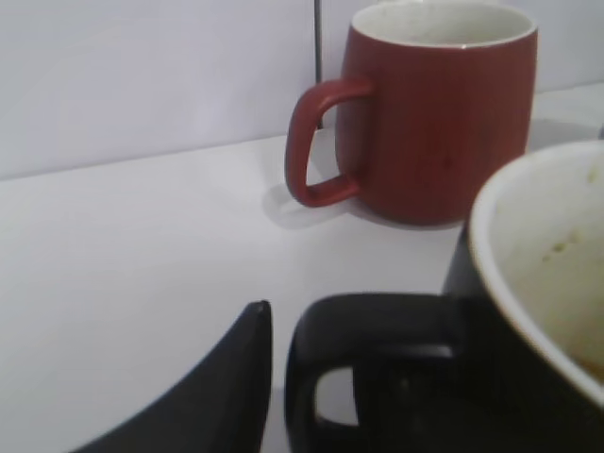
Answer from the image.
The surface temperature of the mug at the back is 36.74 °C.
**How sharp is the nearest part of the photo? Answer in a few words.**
Blurry and out of focus.

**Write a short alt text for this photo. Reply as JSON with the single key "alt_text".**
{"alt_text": "Close view of a dark cup with a pale inside, with another mug behind it on a white surface"}

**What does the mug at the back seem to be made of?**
It seems to be made of glazed ceramic.

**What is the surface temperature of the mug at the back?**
The surface temperature of the mug at the back is 36.74 °C.

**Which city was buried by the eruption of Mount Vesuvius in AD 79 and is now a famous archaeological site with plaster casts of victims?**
The city was Pompeii.

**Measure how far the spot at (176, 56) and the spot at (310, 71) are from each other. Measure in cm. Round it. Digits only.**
8

